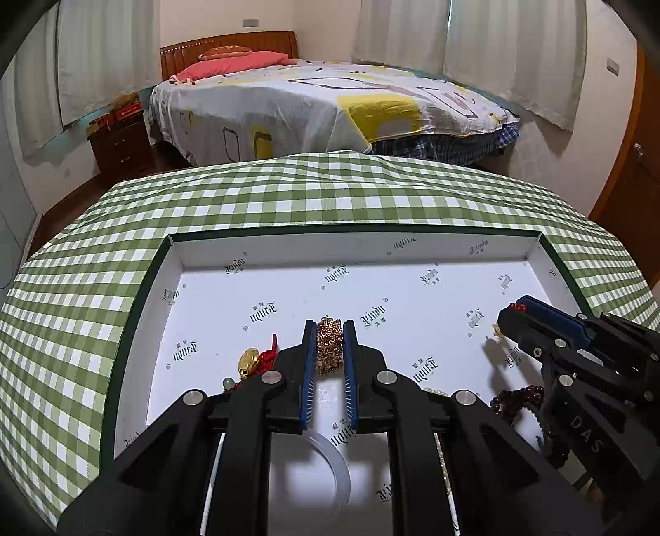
> If you measured straight from the spot at pixel (392, 141) to the spot at pixel (125, 224) with a ruler, what would you get? In inches, please.
18.2
> The spot at pixel (125, 224) or the spot at pixel (147, 156): which one is nearer the camera?
spot at pixel (125, 224)
> Given the spot at pixel (377, 303) and the spot at pixel (392, 141), return the one closer to the camera.
spot at pixel (377, 303)
> The spot at pixel (525, 297) vs the spot at pixel (314, 247), which is nearer the lens?
spot at pixel (525, 297)
> Judging from the image, how far is the spot at pixel (525, 297) from the spot at pixel (147, 156)? In inches, please.
83.6
> What depth would a depth sensor at the camera report for the spot at pixel (493, 169)? In inches, please.
52.6
> The spot at pixel (314, 247) is how far from the spot at pixel (377, 303)? In inches, please.
2.3
